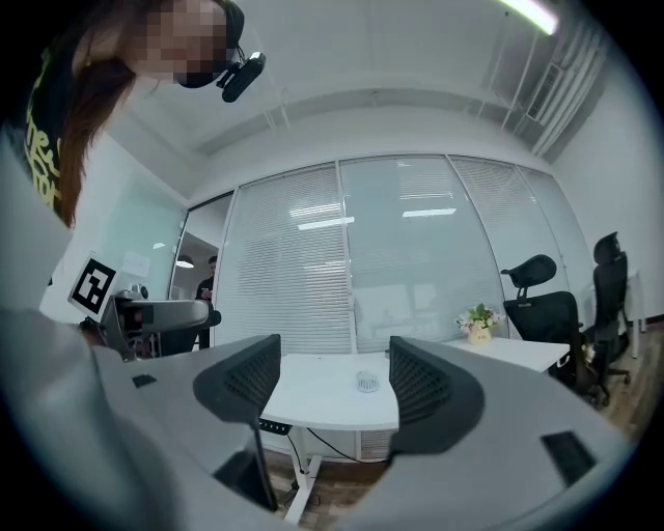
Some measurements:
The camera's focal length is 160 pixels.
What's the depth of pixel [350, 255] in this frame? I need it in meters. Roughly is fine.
Approx. 1.0 m.
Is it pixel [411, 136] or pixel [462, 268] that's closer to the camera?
Pixel [462, 268].
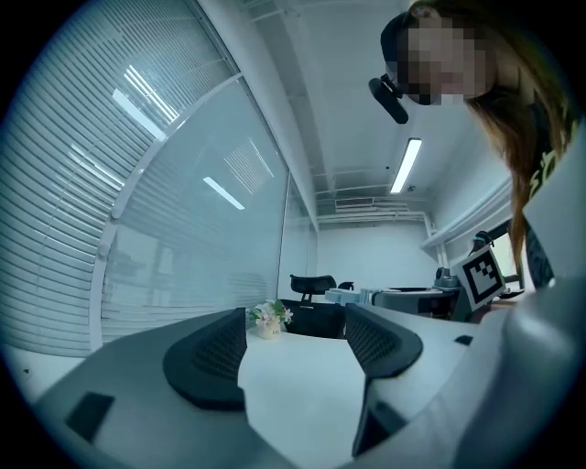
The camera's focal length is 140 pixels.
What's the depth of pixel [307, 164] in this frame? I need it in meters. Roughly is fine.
Approx. 2.5 m.
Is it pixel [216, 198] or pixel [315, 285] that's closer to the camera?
Pixel [216, 198].
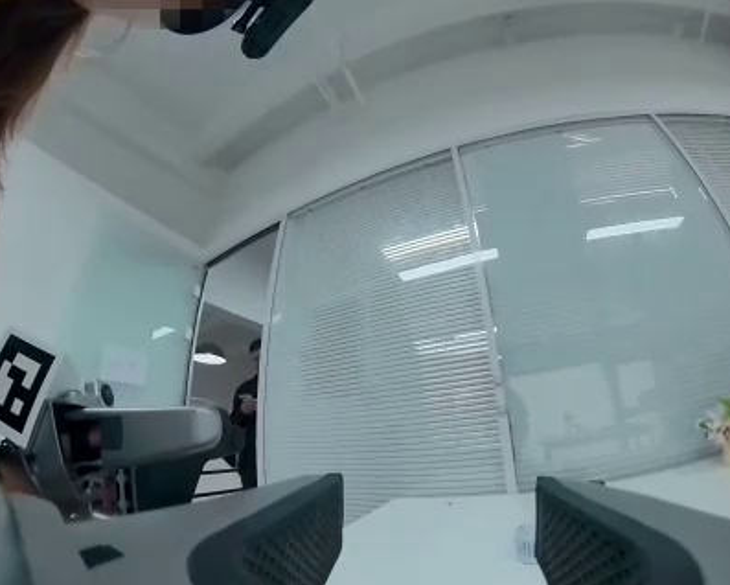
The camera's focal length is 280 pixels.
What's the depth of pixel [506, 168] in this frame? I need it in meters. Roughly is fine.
Approx. 1.1 m.
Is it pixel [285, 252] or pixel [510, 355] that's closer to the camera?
Pixel [510, 355].
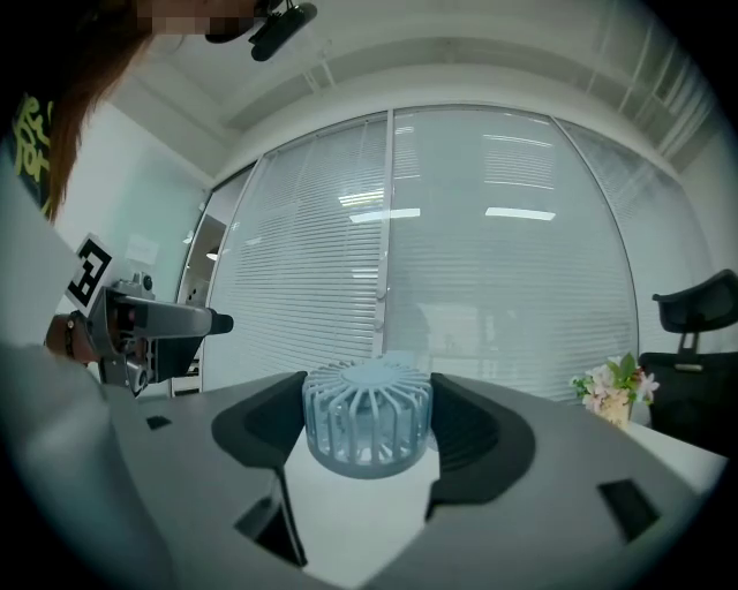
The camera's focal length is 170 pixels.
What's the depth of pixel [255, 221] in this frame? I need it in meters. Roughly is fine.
Approx. 0.9 m.
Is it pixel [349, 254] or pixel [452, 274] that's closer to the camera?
Pixel [452, 274].
